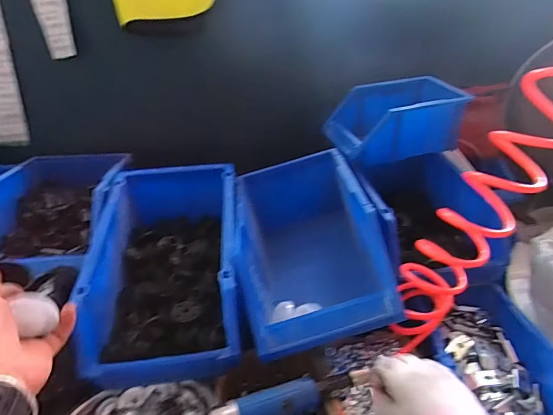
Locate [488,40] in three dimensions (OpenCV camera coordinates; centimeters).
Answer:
(61.5, -48.2, 112.0)

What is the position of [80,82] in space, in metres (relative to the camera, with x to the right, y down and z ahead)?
(-0.407, -0.261, 0.863)

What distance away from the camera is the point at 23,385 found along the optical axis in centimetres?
31.6

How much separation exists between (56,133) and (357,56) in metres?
0.945

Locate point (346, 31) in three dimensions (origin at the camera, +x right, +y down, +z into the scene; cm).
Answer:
(23.4, -58.5, 131.9)

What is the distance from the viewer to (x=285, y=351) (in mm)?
511

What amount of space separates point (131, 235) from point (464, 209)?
59.4cm

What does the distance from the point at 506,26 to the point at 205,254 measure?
103.0 centimetres

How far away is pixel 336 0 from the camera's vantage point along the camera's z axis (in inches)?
50.30

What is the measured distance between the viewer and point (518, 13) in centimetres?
103.9

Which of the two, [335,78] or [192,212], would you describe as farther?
[335,78]

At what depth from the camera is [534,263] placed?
0.600m

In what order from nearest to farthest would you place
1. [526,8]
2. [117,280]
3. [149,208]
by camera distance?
[117,280]
[149,208]
[526,8]

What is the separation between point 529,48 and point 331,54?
0.600m

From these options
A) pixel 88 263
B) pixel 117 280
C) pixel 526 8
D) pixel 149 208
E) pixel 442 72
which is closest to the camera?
pixel 88 263

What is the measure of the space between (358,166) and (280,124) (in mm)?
777

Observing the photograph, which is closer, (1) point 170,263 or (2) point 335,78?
(1) point 170,263

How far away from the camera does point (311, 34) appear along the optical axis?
135.1 centimetres

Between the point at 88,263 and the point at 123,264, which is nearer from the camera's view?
the point at 88,263

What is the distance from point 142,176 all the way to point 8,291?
35.4 centimetres

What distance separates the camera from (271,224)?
74.5 cm

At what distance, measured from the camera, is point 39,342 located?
0.396 metres

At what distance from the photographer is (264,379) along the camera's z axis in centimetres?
57.4
